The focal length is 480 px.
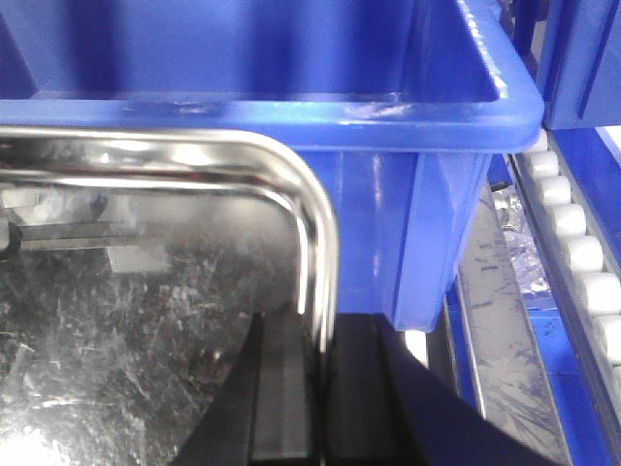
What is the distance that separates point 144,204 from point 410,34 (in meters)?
0.392

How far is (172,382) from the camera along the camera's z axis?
160 millimetres

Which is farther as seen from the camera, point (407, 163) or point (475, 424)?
point (407, 163)

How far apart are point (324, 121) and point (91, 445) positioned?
0.468 feet

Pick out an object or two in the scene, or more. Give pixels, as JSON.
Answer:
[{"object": "blue bin", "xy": [437, 108]}]

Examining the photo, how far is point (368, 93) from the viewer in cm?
54.3

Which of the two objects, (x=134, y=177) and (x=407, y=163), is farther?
(x=407, y=163)

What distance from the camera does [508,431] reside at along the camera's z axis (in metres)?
0.246

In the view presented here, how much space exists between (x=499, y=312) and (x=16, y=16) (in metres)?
0.533

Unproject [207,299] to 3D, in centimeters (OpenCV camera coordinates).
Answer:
(-3.5, 2.7, 15.9)

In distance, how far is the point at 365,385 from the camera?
0.090 meters

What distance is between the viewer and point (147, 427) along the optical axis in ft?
0.523

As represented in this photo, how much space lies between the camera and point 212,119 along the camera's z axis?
200 millimetres

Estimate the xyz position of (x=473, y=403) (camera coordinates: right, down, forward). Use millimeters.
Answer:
(90, 103, 270)

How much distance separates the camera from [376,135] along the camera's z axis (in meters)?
0.195

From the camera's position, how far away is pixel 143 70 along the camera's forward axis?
0.534 m

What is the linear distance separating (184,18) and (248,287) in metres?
0.418

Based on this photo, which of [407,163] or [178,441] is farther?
[407,163]
